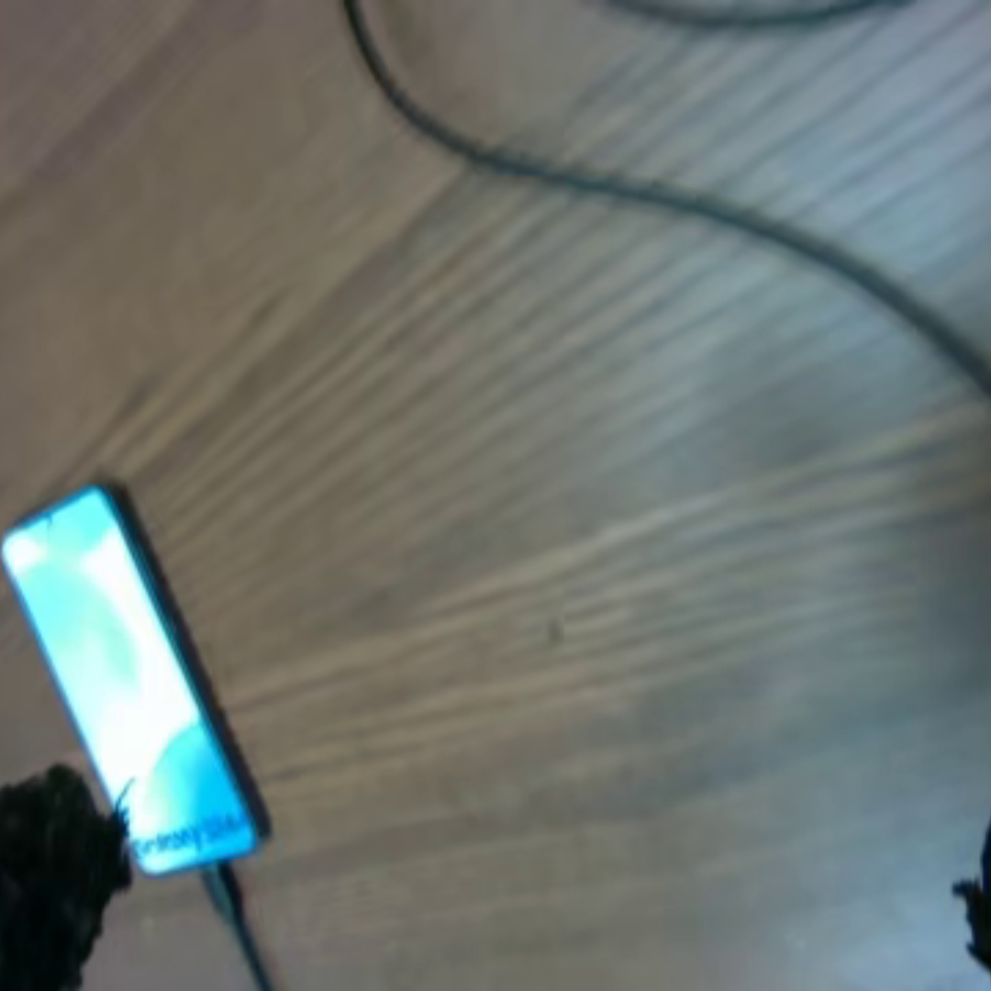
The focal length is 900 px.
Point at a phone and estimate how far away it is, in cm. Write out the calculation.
Position in the image: (78, 562)
Edge pixels: (53, 508), (211, 860)
Apparent span = √((211 − 53)² + (860 − 508)²) = 386 px
Real span ≈ 15.5 cm
Distance from the camera = focal length × real span ÷ apparent span = 900 × 15.5 ÷ 386 = 36.1 cm
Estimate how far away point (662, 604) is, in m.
0.274
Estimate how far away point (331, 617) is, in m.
0.323
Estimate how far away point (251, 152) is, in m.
0.300
